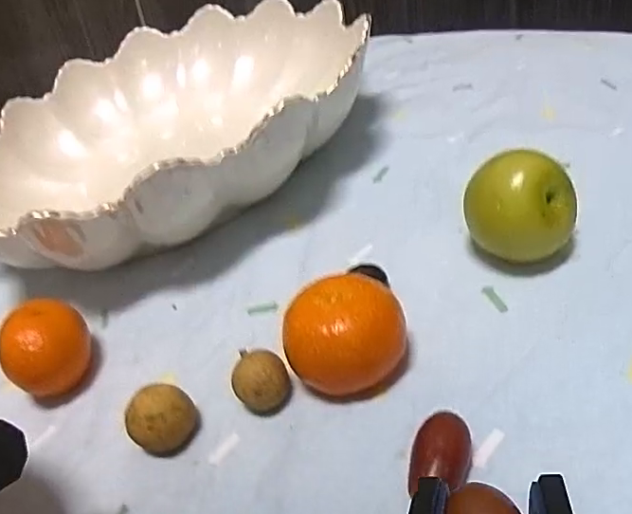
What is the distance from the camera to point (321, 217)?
30.5cm

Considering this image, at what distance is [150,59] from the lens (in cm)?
45.5

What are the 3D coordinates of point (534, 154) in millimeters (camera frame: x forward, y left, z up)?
(227, -88, 44)

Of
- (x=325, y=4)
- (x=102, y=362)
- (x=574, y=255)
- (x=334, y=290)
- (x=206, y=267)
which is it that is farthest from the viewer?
(x=325, y=4)

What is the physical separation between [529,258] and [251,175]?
0.133 metres

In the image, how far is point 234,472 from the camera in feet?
0.648

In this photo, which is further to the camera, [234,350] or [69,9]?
[69,9]

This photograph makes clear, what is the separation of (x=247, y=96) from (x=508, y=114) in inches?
7.61

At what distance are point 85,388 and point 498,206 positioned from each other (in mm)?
199

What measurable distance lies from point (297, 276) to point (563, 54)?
0.288 meters

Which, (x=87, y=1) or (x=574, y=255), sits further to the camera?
(x=87, y=1)

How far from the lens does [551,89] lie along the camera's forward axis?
362 mm

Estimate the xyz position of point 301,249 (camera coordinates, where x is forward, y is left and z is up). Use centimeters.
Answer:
(28.7, 0.7, 0.4)

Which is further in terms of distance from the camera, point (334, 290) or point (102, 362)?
point (102, 362)

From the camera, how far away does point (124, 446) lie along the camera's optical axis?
0.724 ft

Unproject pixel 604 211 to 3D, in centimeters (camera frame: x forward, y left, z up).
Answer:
(25.4, -13.6, 2.5)

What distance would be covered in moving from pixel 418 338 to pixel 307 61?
25.4 centimetres

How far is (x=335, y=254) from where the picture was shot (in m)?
0.278

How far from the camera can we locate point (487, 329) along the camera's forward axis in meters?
0.218

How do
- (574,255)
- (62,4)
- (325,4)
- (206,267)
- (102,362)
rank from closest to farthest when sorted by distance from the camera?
(574,255) < (102,362) < (206,267) < (325,4) < (62,4)

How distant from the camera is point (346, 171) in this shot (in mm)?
335

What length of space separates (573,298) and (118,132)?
363mm

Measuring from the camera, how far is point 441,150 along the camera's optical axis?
330 mm
